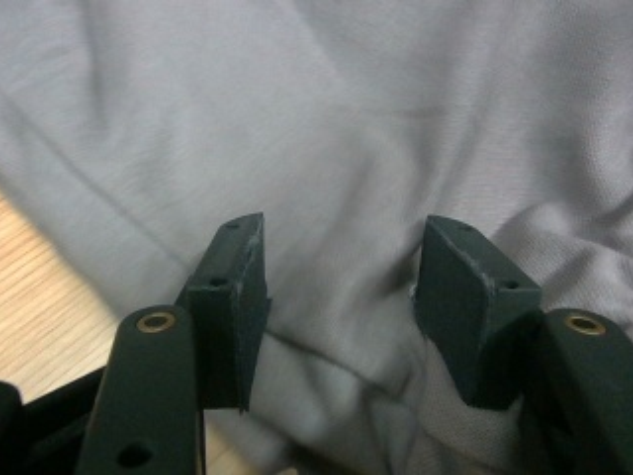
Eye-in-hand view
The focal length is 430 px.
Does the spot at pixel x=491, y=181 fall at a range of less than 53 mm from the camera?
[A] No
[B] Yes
[A] No
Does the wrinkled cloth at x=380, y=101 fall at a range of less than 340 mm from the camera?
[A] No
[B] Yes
[B] Yes
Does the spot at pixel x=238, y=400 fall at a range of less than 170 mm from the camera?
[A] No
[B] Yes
[B] Yes
